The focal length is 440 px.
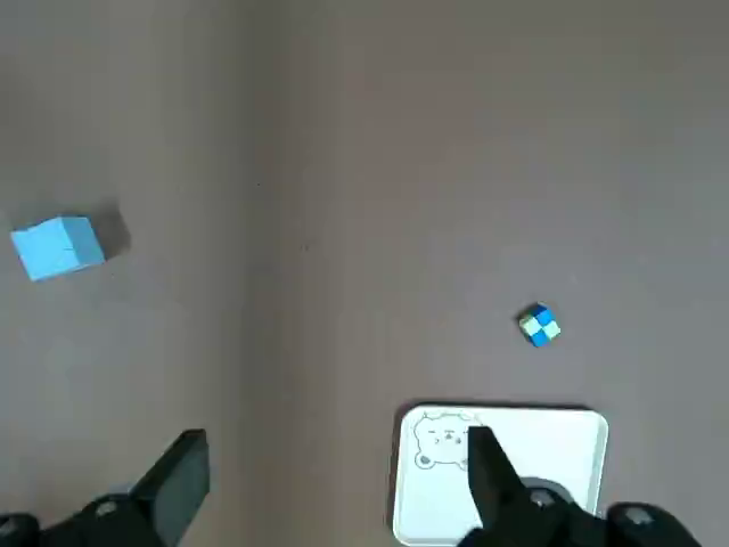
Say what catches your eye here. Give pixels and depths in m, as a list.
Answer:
- blue foam block [58,247]: 0.510 m

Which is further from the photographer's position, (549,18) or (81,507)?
(81,507)

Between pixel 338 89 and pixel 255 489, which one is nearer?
pixel 338 89

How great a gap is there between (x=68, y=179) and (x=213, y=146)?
0.613 feet

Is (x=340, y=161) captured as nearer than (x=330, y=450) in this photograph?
Yes

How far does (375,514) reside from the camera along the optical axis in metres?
0.649

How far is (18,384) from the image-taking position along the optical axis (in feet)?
1.922

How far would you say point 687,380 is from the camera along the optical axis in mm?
645

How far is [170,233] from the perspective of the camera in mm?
569

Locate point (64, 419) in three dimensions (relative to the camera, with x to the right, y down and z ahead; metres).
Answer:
(-0.412, 0.197, 0.597)

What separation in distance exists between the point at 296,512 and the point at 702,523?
0.628 m

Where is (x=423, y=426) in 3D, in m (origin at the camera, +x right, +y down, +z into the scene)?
(0.082, 0.217, 0.632)

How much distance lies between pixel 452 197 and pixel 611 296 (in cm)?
26.9

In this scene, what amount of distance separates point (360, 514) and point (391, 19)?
68.0 centimetres

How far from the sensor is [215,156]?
0.558 meters

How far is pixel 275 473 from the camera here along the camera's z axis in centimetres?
62.9

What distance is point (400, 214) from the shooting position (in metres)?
0.583

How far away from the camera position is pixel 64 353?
22.98 inches
